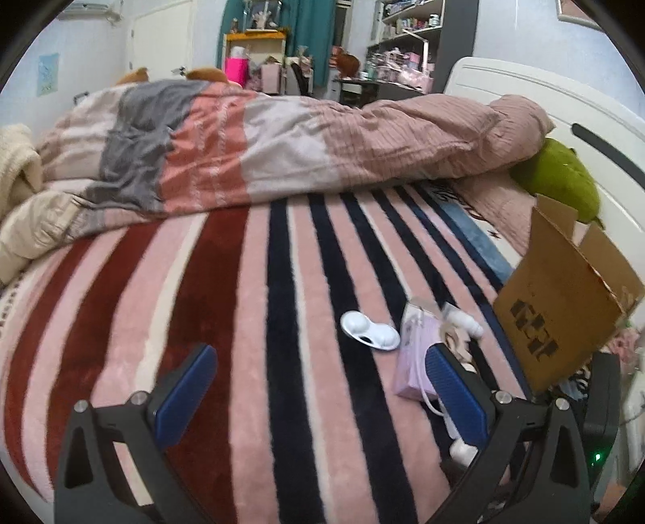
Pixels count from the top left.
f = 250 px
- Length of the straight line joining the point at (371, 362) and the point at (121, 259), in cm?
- Estimated: 35.9 centimetres.
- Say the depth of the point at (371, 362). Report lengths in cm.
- That's 22.4 centimetres.
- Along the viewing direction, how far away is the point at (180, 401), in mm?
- Approximately 70 millimetres.
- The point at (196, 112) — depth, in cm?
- It's 40.3 centimetres away.
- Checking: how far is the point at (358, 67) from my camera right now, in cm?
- Approximately 165.1 centimetres.
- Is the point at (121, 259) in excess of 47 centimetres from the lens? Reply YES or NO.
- NO
